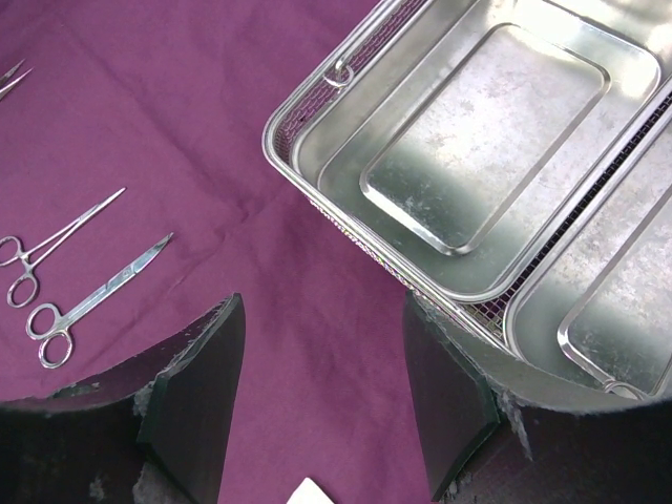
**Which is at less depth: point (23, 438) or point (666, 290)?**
Point (23, 438).

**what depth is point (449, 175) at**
Roughly 0.313 m.

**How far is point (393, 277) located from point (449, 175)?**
Roughly 0.080 m.

